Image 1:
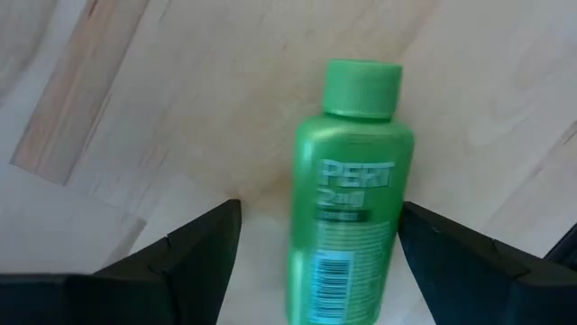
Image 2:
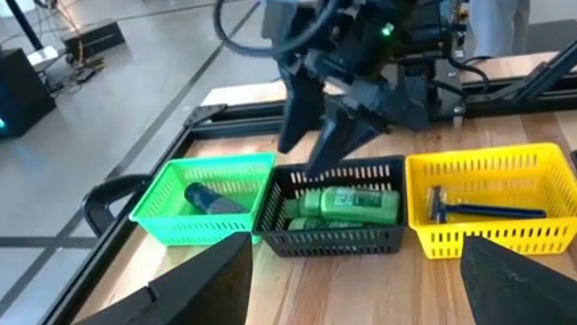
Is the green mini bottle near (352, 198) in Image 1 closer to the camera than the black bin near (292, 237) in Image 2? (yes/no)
Yes.
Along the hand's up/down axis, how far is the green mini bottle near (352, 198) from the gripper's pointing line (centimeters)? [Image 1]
Up: 1.5 cm.
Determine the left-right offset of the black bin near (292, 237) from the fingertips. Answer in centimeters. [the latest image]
Left: 4.1 cm.
